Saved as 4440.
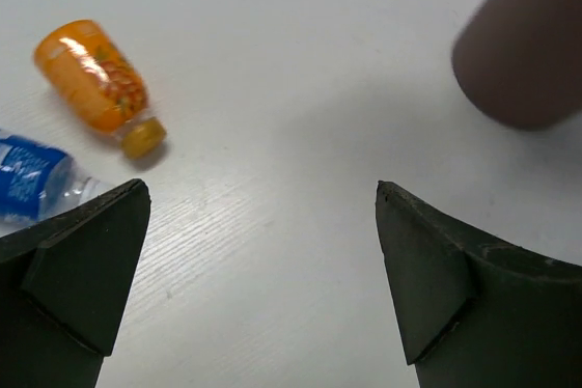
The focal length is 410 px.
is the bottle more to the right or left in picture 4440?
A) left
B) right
A
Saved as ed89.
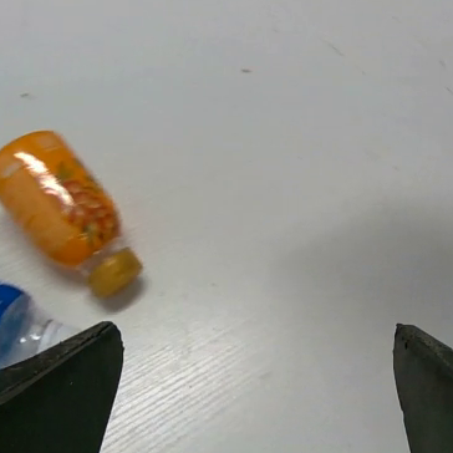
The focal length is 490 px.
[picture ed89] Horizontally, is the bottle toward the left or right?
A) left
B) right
A
